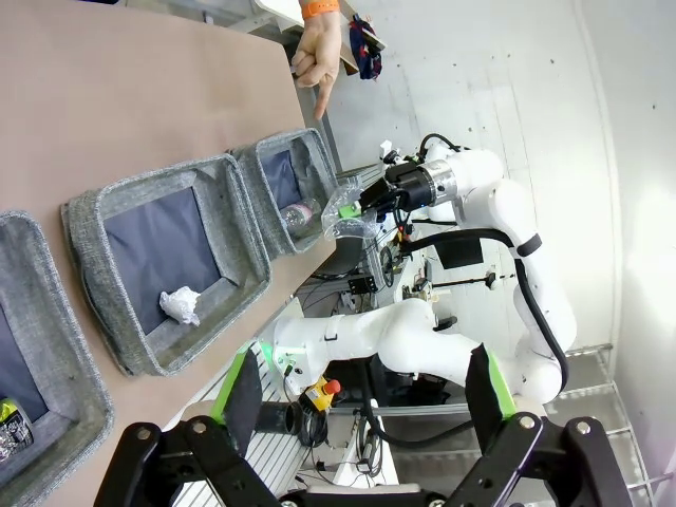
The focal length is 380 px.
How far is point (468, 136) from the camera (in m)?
3.182
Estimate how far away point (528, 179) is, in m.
3.111
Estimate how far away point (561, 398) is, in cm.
303.0
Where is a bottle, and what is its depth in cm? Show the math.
Position in the image: (299, 213)
Opposite edges: (296, 203), (308, 227)
Size in pixels = √((308 - 296)² + (227 - 203)²) = 27 px
True size ≈ 5.7 cm
Depth = focal length · true size / size in pixels = 380 · 5.7 / 27 = 80.2 cm
